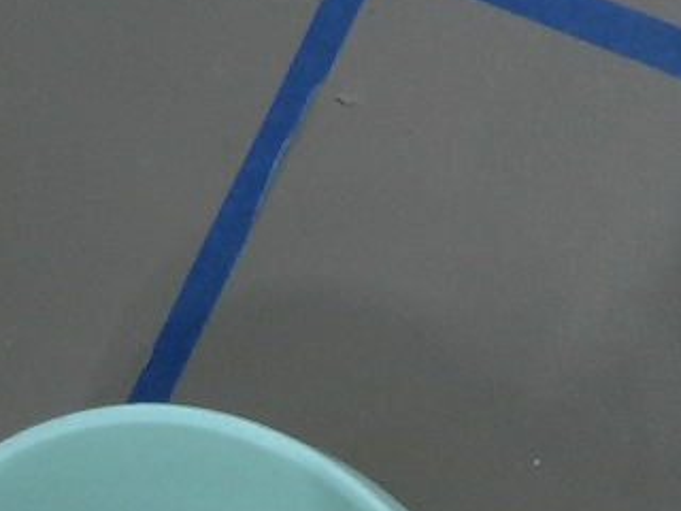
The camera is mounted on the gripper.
Input: Estimate how far from the lens the spot at pixel [679, 322] is. Give it in inches. Roughly is fine.
Output: 8
Input: If I'm looking through this camera, how far away is the spot at pixel [354, 260], in inches? Roughly is fine.
Output: 9
Input: please estimate depth for the spot at pixel [122, 169]
Give it in inches. Roughly is fine.
Output: 10
Input: Give me the range from the camera to the spot at pixel [460, 262]. Give it in inches. Roughly is fine.
Output: 8
Input: Report the depth value at the spot at pixel [150, 67]. Give it in inches. Roughly is fine.
Output: 10
